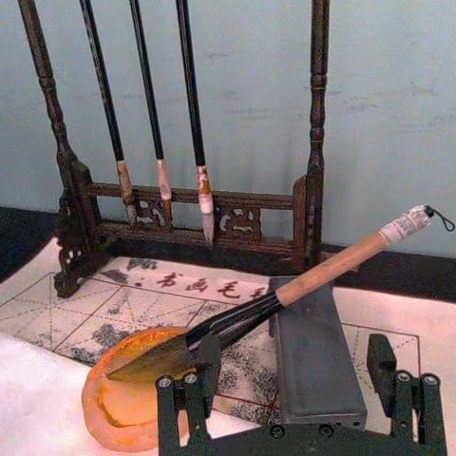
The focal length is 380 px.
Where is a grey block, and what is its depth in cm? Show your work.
Location: (313, 356)
Edges: (277, 371), (349, 351)
Size in pixels = sqrt((349 - 277)^2 + (371 - 351)^2) = 75 px
True size ≈ 4.5 cm
Depth = focal length * true size / size in pixels = 380 * 4.5 / 75 = 22.8 cm
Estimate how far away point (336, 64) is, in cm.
37.9
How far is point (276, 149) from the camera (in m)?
0.441
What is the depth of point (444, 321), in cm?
33.4
